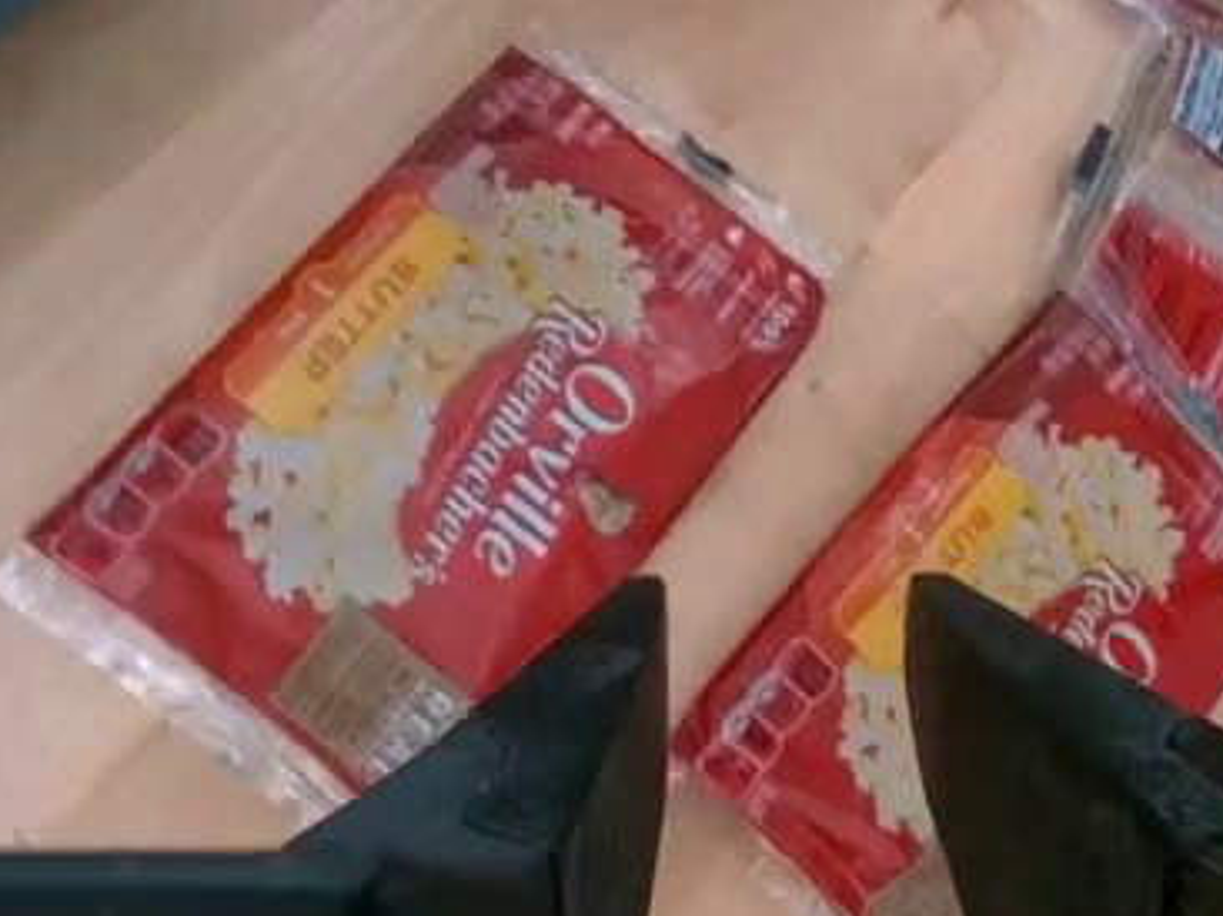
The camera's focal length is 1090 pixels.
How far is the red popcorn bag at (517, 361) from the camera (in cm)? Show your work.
Real span ≈ 17.5 cm
Opposite edges: (172, 708), (717, 162)
Span in the image = √((717 − 172)² + (708 − 162)²) = 771 px
Depth = focal length × real span ÷ span in the image = 1090 × 17.5 ÷ 771 = 24.7 cm
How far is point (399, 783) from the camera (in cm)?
6.6
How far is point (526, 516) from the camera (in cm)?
23.7
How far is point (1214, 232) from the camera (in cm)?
30.4
